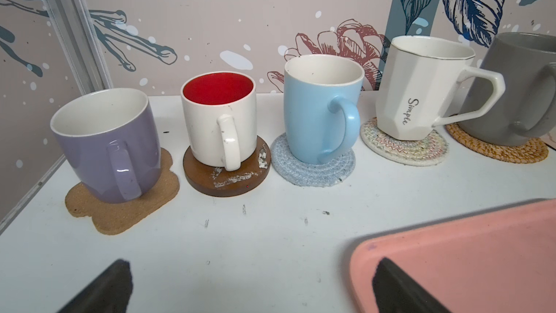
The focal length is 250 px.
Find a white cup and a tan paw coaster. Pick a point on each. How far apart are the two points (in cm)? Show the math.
White cup: pixel (428, 62), depth ≈ 26.2 cm
Tan paw coaster: pixel (113, 216), depth ≈ 24.8 cm
Offset across the image ≈ 35.8 cm
Depth offset = 26.2 − 24.8 = 1.4 cm
Distance = √(offset across the image² + depth offset²) = √(35.8² + 1.4²) = 35.8 cm
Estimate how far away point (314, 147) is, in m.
0.28
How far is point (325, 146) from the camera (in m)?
0.27
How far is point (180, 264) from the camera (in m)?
0.21
